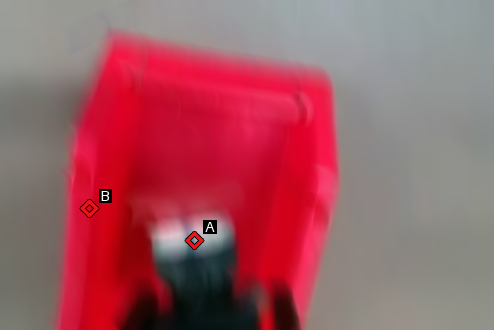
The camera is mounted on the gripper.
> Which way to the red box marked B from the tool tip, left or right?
Left
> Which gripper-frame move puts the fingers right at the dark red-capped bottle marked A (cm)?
0.6cm to the left, 2.9cm up and 1.6cm back
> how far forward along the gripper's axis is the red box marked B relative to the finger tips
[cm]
3.4cm
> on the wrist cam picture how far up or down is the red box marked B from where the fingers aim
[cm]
2.7cm up
